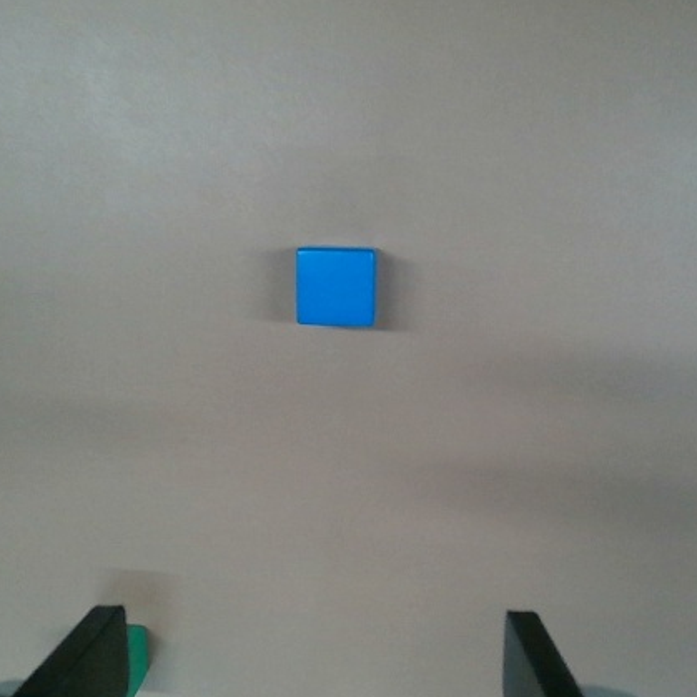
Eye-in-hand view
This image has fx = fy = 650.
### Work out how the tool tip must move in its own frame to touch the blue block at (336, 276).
left by 0.5 centimeters, up by 10.3 centimeters, forward by 25.9 centimeters

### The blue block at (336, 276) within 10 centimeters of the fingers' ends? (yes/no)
no

